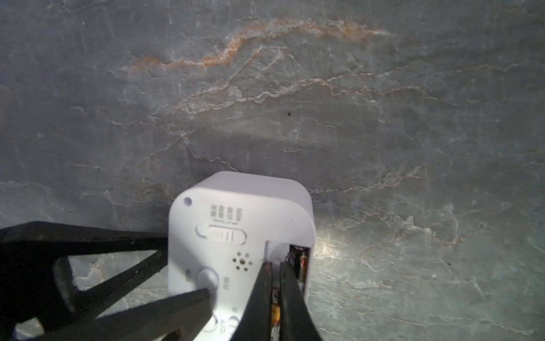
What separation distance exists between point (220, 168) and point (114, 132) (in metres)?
0.087

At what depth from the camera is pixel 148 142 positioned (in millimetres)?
143

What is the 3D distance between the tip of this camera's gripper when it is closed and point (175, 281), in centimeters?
5.5

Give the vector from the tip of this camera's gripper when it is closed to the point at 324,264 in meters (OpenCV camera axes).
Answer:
(0.036, 0.016, 0.045)

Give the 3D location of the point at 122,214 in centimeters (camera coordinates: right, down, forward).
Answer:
(-12.2, 3.6, 15.4)

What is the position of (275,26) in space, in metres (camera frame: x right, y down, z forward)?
(0.001, -0.084, 0.123)

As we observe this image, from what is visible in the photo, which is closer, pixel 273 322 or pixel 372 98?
pixel 273 322

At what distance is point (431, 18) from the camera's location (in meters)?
0.113

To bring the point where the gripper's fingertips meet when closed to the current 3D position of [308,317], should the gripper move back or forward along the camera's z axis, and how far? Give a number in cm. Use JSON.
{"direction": "back", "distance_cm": 2.9}

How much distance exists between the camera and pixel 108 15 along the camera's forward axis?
5.29 inches

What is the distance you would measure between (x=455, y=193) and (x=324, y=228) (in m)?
0.087

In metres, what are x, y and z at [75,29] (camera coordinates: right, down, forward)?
(-0.144, -0.092, 0.138)

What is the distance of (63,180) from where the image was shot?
0.156m

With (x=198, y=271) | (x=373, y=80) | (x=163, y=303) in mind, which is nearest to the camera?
(x=163, y=303)

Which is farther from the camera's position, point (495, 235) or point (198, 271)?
point (495, 235)

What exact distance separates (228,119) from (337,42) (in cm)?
8.5

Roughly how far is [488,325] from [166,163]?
9.98 inches

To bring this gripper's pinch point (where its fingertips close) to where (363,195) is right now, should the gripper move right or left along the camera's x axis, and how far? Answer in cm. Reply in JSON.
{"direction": "right", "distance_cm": 6.1}

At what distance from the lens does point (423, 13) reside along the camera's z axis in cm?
11.3

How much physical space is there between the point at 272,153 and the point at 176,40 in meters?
0.098

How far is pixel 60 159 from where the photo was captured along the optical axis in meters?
0.154

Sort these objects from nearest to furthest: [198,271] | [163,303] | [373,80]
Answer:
[163,303], [198,271], [373,80]

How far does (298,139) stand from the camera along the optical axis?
131mm

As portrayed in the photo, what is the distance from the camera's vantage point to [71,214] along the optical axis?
0.159m

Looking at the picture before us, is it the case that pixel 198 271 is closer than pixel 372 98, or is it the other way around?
pixel 198 271

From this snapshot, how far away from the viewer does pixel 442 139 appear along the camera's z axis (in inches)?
4.77

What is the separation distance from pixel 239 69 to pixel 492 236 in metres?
0.196
